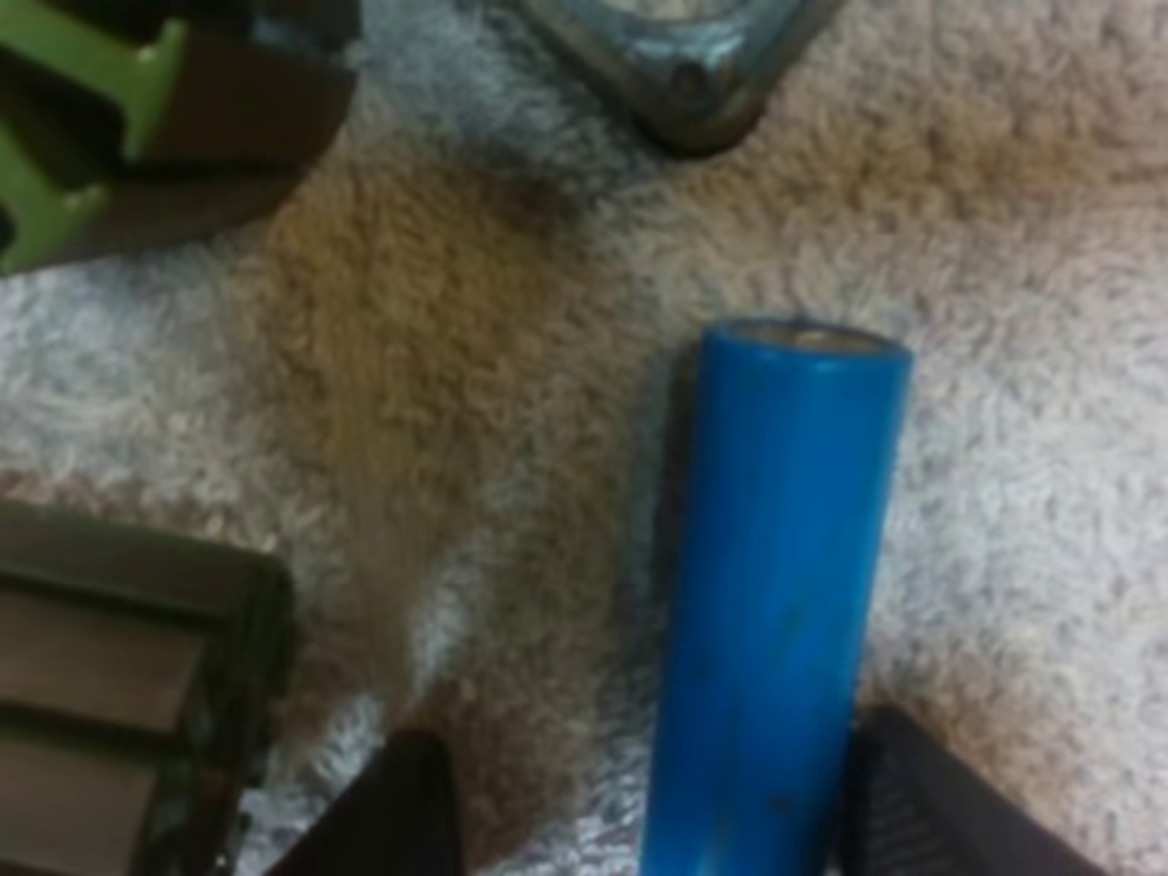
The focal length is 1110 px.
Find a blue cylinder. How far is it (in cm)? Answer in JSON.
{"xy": [800, 400], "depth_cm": 8.5}
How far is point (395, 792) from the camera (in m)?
0.090
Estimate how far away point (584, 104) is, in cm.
9.5
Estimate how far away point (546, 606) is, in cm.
10.6
